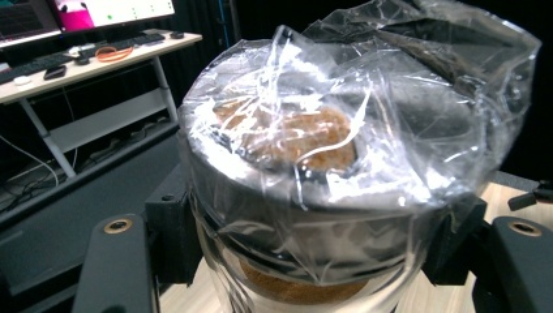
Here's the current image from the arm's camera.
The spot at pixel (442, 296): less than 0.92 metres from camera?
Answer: Yes
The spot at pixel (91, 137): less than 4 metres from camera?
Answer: Yes
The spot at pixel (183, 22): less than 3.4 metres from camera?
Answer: Yes
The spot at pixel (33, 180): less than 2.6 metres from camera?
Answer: Yes
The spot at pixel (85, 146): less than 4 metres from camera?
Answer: Yes
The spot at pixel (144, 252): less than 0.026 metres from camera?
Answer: No
